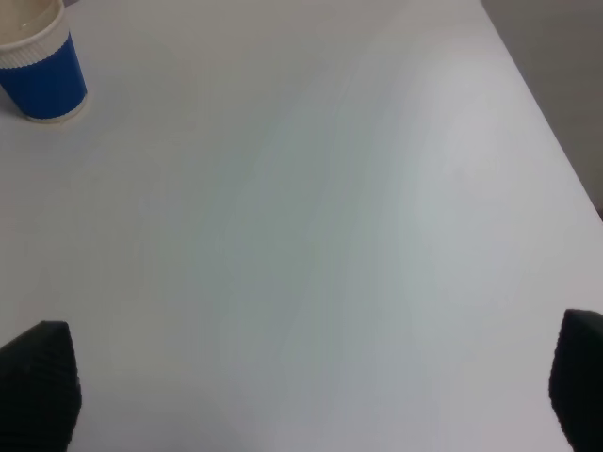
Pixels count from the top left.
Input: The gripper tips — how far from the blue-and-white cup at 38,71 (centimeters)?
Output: The gap is 39.7 cm.
